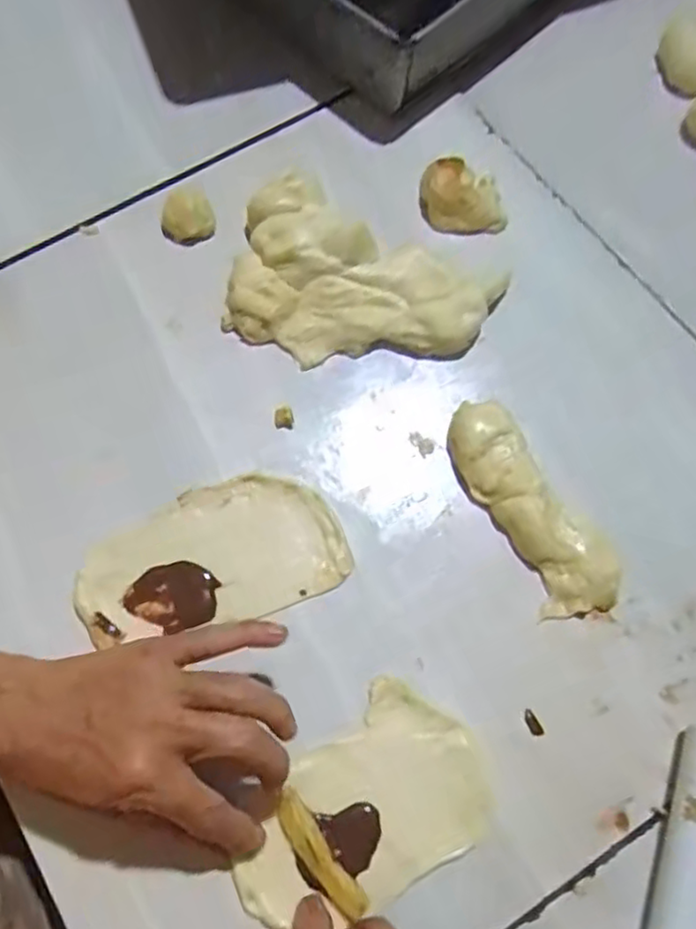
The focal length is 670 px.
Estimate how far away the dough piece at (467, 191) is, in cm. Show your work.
Edge pixels: (418, 195), (500, 196)
True size ≈ 5.6 cm
Apparent size = sqrt((500 - 418)^2 + (196 - 195)^2) = 82 px
Distance = focal length * true size / apparent size = 670 * 5.6 / 82 = 45.8 cm
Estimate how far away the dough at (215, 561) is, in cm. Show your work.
Edge pixels: (73, 609), (343, 530)
True size ≈ 16.5 cm
Apparent size = sqrt((343 - 73)^2 + (609 - 530)^2) = 281 px
Distance = focal length * true size / apparent size = 670 * 16.5 / 281 = 39.3 cm
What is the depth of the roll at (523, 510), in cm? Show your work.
Edge pixels: (467, 401), (599, 614)
True size ≈ 14.5 cm
Apparent size = sqrt((599 - 467)^2 + (614 - 401)^2) = 251 px
Distance = focal length * true size / apparent size = 670 * 14.5 / 251 = 38.7 cm
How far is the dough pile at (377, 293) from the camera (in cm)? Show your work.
Edge pixels: (246, 210), (482, 328)
True size ≈ 17.0 cm
Apparent size = sqrt((482 - 246)^2 + (328 - 210)^2) = 264 px
Distance = focal length * true size / apparent size = 670 * 17.0 / 264 = 43.1 cm
